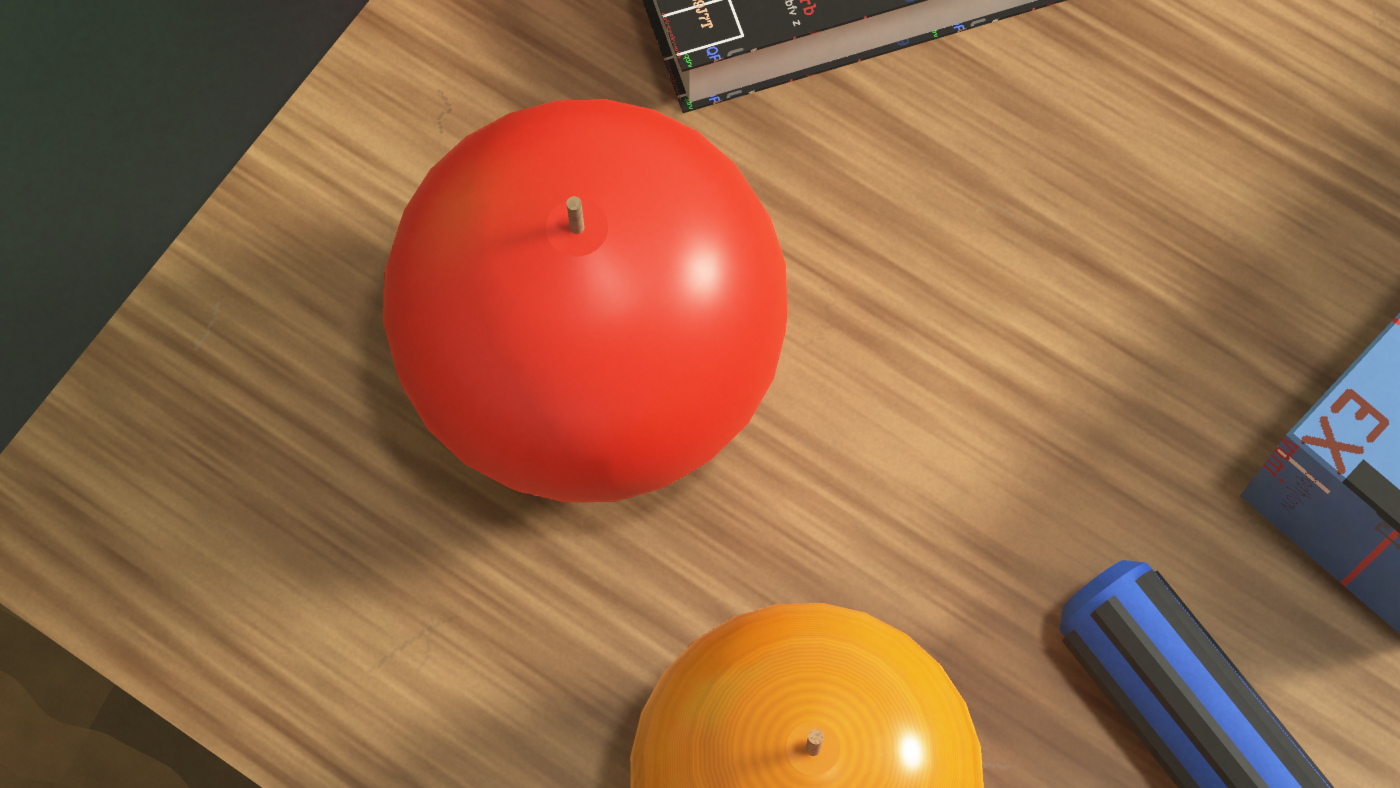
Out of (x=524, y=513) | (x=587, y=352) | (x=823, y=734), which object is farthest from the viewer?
(x=524, y=513)

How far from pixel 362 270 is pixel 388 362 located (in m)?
0.021

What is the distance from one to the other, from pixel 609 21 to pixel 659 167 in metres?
0.092

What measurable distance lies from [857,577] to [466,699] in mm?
78

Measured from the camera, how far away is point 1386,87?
18.94 inches

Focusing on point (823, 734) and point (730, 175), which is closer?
point (823, 734)

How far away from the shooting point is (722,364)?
404mm

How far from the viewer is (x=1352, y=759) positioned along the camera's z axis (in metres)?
0.435

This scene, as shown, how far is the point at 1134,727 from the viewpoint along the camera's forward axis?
0.424 m

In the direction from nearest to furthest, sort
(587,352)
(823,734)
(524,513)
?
(823,734)
(587,352)
(524,513)

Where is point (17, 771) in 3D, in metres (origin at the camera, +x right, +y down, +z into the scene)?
(-0.340, 0.188, 1.151)

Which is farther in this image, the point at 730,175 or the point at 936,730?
the point at 730,175

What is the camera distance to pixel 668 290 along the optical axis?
396mm

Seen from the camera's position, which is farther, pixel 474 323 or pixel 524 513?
pixel 524 513

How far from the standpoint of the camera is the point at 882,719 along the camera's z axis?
381 mm

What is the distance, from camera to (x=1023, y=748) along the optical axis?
1.428 ft

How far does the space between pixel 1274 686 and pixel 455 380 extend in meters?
0.167

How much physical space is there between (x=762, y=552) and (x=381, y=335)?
8.8cm

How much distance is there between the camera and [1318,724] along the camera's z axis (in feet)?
1.433

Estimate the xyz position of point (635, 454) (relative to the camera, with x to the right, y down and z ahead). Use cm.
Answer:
(-1.1, 1.1, 40.6)

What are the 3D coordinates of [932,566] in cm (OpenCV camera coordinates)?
(4.5, 3.3, 44.7)

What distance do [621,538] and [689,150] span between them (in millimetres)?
82

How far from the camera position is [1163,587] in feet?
1.395
